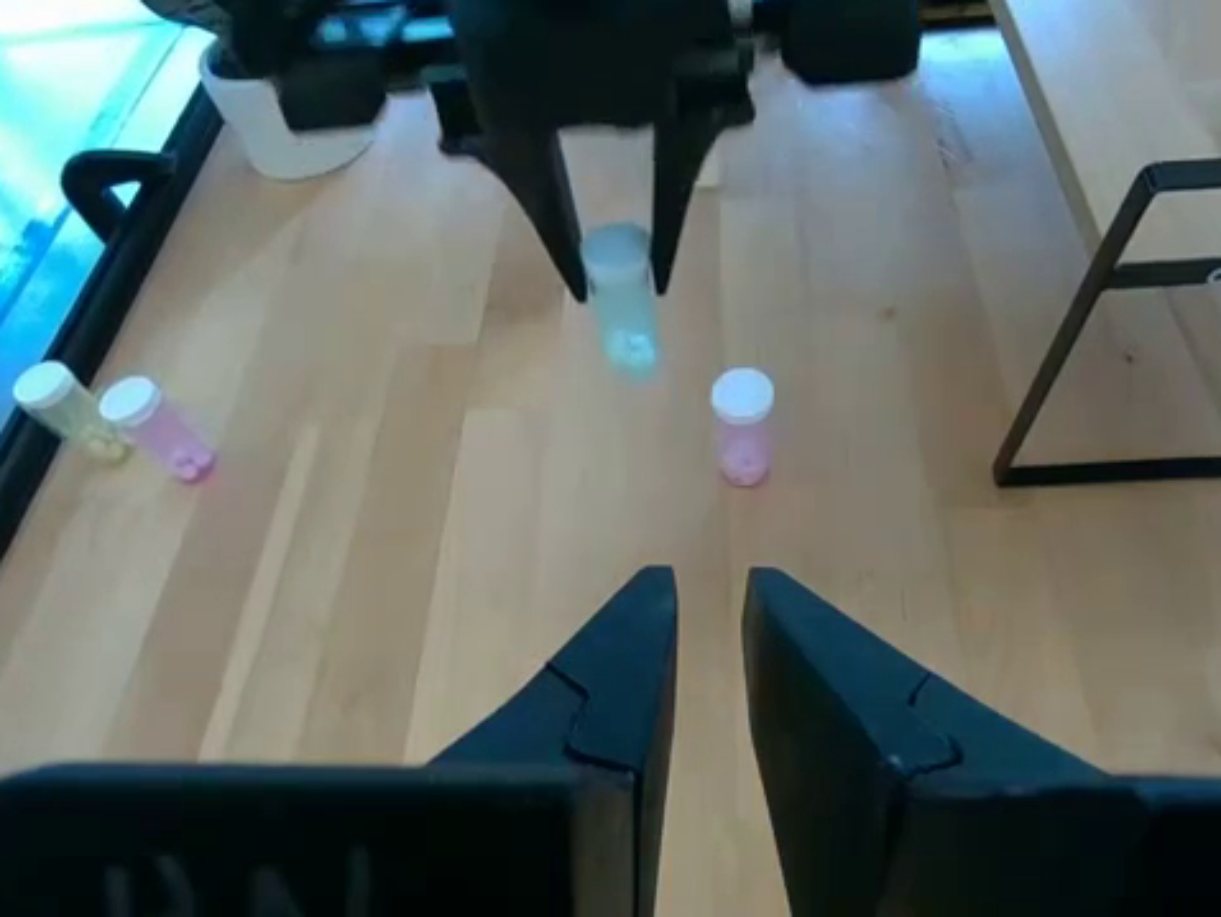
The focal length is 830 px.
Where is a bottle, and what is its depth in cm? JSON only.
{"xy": [49, 394], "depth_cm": 41.3}
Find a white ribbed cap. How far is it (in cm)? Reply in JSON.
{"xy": [128, 404], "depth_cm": 40.1}
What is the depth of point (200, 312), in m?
0.524
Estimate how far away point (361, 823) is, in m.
0.035
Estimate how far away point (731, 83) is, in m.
0.243
